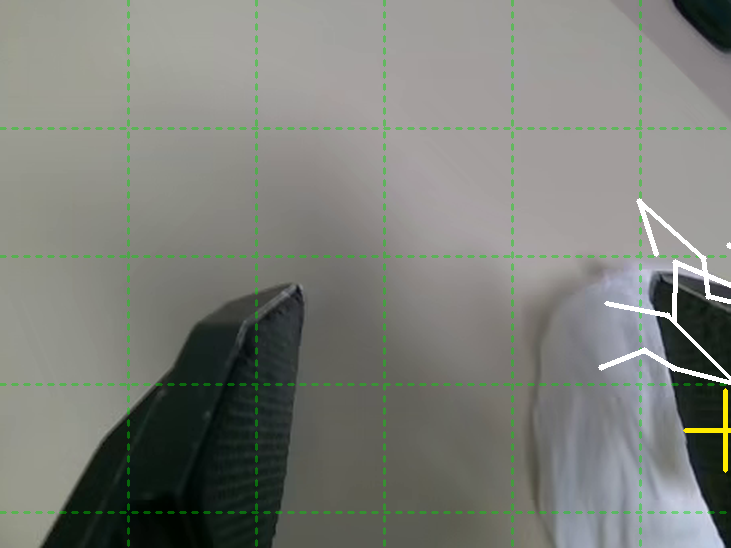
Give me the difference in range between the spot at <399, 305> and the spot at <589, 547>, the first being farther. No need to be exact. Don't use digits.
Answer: Two centimetres.
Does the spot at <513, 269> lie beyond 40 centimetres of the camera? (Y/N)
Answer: N.
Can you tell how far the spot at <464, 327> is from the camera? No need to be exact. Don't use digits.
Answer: Seventeen centimetres.
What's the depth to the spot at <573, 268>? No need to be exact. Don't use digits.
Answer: Twenty centimetres.
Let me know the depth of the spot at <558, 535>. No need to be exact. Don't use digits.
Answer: Fourteen centimetres.
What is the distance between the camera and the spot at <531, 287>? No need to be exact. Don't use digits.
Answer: Nineteen centimetres.
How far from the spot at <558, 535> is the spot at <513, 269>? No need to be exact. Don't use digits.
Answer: Eight centimetres.
